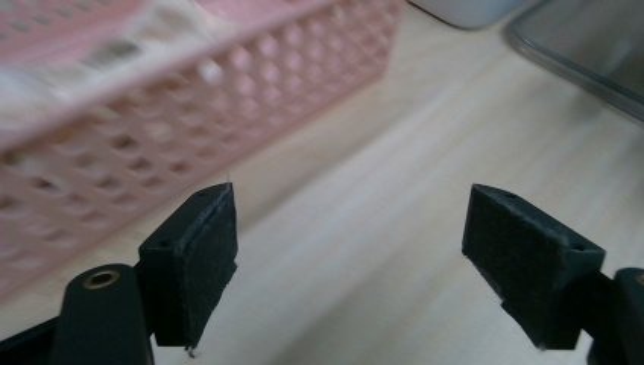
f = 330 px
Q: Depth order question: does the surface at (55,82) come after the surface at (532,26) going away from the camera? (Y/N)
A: N
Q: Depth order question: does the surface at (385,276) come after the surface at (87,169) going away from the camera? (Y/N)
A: Y
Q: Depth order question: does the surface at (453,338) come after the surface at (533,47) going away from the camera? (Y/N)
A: N
